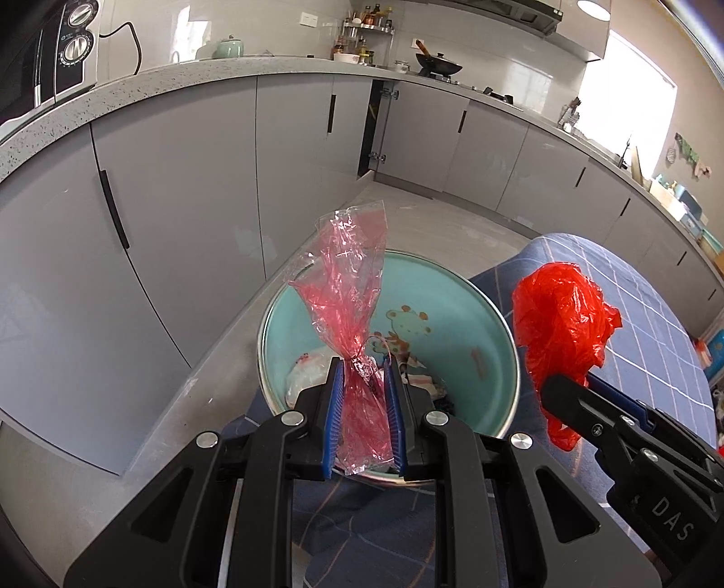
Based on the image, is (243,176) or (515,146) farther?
(515,146)

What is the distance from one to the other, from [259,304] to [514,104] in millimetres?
2125

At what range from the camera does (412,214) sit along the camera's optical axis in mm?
1570

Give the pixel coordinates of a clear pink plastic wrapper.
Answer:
(349,290)

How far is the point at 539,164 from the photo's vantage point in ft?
4.255

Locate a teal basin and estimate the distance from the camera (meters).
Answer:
(453,312), 0.295 meters

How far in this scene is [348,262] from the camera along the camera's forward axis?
0.123m

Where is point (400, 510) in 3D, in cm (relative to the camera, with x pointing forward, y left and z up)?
(21.8, -3.8, -21.3)

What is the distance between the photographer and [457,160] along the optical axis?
1.510 m

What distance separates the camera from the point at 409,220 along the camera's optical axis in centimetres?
152.2

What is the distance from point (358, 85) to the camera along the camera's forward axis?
896mm

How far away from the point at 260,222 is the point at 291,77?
42.8 cm

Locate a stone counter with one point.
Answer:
(150, 82)

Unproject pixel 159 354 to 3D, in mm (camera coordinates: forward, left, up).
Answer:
(513, 472, -131)

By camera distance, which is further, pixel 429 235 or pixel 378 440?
pixel 429 235

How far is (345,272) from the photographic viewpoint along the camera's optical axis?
0.123 metres

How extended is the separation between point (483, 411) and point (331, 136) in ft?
3.328

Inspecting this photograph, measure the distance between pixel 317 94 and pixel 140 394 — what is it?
0.966 meters

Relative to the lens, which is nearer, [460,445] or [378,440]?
[460,445]

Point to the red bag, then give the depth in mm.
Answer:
(564, 326), 99 mm

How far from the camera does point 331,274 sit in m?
0.122
